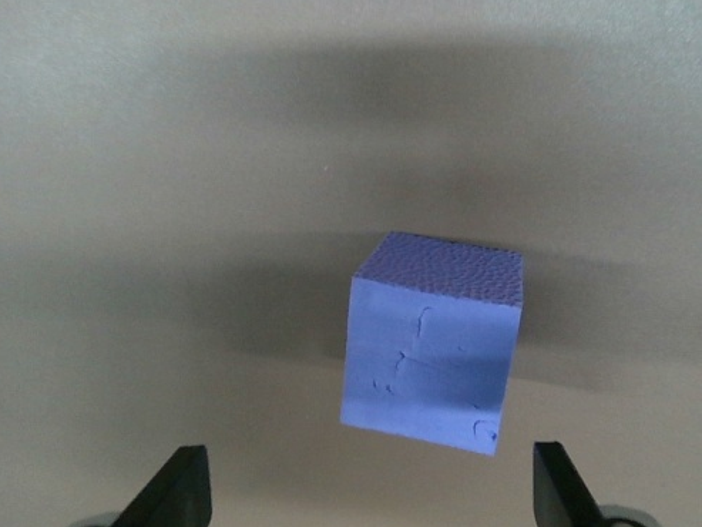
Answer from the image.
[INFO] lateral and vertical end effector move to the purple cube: 2.0 cm right; 3.7 cm up
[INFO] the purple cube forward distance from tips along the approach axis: 3.2 cm
